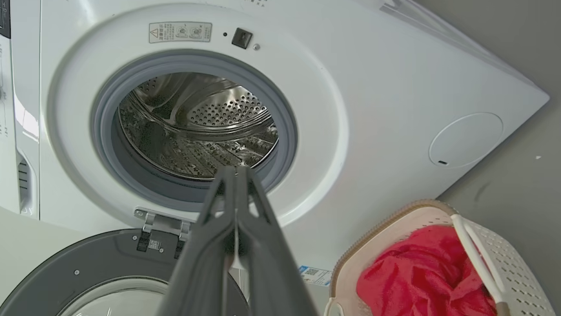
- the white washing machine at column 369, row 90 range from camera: 0.464 m.
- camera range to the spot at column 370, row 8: 0.391 m.
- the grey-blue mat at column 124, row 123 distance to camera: Not in the image.
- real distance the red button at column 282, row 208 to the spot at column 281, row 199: Not found.
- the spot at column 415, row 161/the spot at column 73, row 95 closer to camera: The spot at column 73, row 95.
